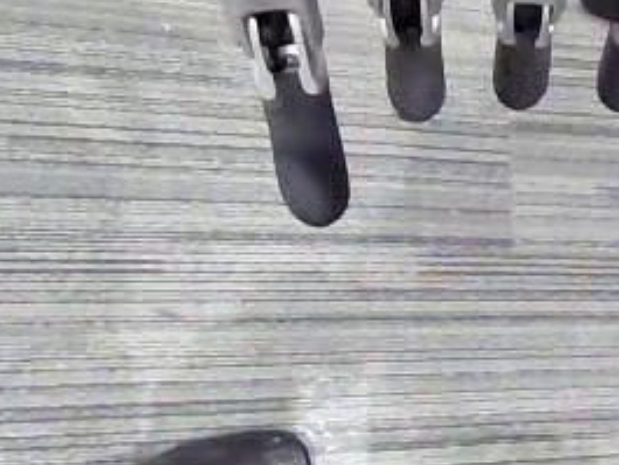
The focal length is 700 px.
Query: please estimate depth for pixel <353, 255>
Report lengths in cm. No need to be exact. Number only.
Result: 57
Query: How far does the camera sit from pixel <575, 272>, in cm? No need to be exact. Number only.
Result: 57
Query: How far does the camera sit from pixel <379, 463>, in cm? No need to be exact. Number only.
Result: 55
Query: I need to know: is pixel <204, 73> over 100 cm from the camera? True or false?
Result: False
